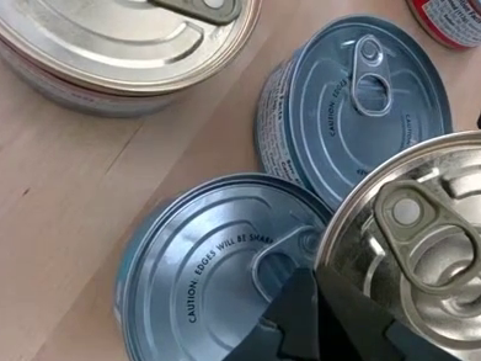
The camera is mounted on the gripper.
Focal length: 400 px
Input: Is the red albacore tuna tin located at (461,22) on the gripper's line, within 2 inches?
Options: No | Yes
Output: No
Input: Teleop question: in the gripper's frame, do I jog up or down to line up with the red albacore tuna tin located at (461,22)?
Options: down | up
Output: up
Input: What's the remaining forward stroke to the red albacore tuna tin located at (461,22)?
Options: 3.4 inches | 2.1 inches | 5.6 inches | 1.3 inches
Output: 5.6 inches
